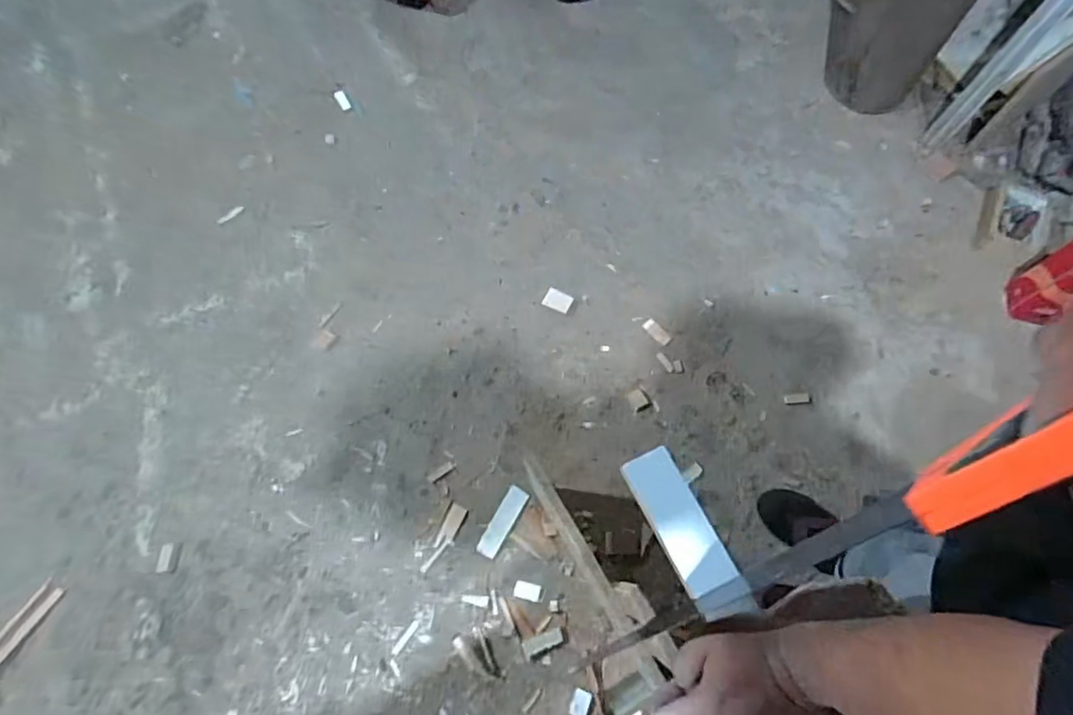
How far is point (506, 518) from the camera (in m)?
1.225
